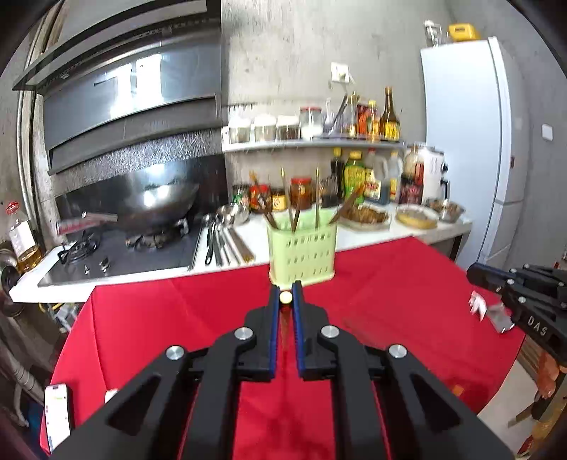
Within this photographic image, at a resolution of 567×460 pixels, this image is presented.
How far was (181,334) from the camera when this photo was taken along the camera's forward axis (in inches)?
13.37

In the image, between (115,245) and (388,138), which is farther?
(388,138)

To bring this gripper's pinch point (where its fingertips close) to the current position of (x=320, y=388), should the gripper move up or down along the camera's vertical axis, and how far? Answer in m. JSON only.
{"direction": "down", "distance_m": 0.176}

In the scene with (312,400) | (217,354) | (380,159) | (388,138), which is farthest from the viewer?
(380,159)

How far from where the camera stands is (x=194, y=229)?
2.444 ft

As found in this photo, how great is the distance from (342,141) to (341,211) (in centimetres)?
51.3

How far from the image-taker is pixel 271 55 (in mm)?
663

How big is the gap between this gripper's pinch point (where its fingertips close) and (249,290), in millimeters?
342

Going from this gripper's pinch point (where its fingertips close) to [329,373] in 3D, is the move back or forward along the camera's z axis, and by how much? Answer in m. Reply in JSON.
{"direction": "back", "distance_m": 0.065}

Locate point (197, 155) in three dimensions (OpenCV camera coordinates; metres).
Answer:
(-0.343, -0.333, 0.784)

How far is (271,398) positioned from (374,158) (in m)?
0.984

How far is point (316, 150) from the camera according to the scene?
0.891 m

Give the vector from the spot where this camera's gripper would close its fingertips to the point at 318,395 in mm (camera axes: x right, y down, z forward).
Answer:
(49, 181, 109)

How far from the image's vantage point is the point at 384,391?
57 millimetres

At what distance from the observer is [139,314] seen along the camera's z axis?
37.3 centimetres

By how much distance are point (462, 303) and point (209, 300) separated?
558 mm

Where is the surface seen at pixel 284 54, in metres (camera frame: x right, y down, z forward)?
(0.005, -0.768, 0.668)

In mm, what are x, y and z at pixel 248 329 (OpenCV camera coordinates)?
(-13, 36, 80)

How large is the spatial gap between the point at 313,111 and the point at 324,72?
0.255 meters

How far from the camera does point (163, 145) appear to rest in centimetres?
72.6

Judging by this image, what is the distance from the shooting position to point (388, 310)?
374mm

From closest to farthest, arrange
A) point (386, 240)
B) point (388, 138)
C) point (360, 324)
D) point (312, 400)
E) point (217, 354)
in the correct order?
1. point (217, 354)
2. point (312, 400)
3. point (360, 324)
4. point (386, 240)
5. point (388, 138)

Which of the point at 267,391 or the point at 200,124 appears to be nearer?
the point at 267,391

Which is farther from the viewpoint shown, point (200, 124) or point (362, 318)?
point (200, 124)

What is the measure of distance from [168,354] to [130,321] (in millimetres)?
423

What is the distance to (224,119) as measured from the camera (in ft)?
2.461

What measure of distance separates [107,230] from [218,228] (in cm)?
59.4
